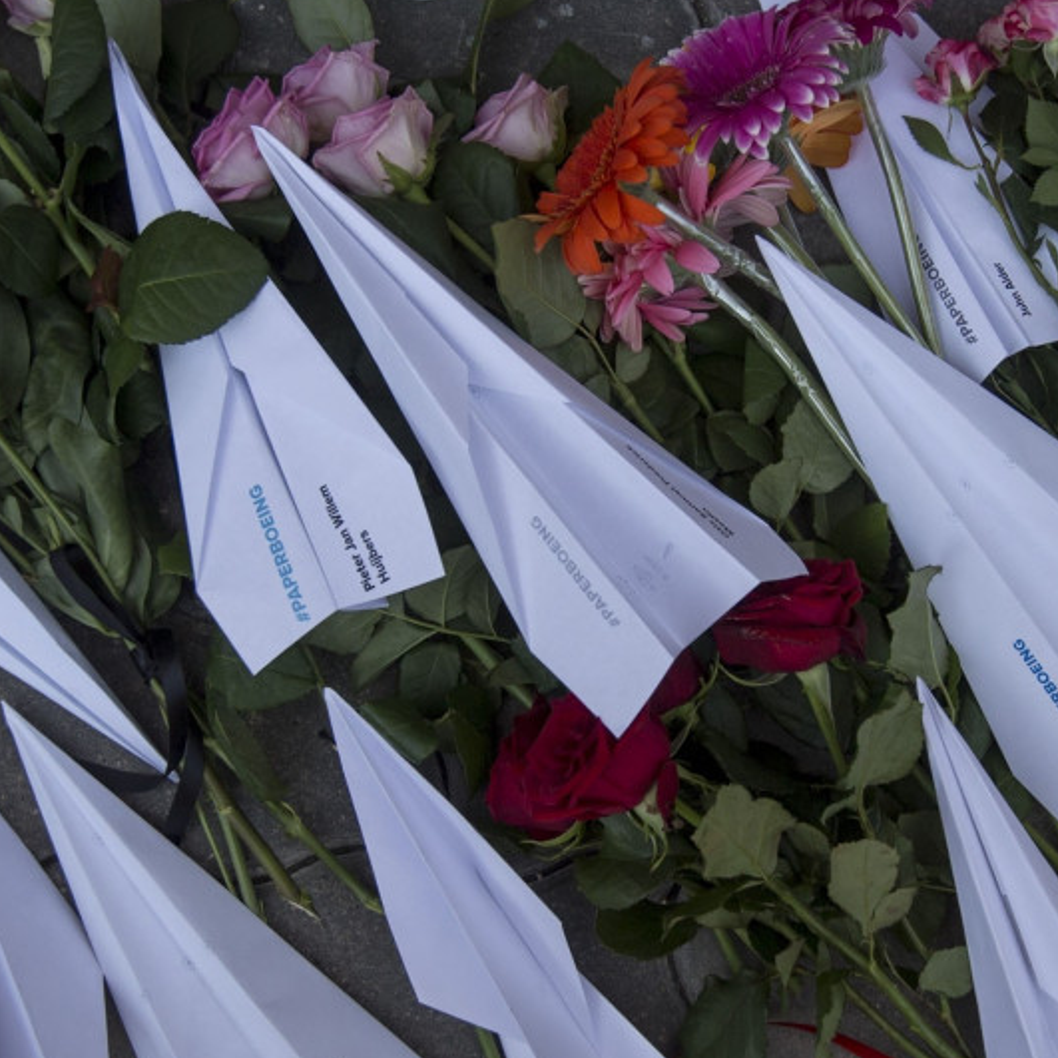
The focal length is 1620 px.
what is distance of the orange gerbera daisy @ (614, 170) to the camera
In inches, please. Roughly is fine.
24 in
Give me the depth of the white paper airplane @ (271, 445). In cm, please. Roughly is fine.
67 cm
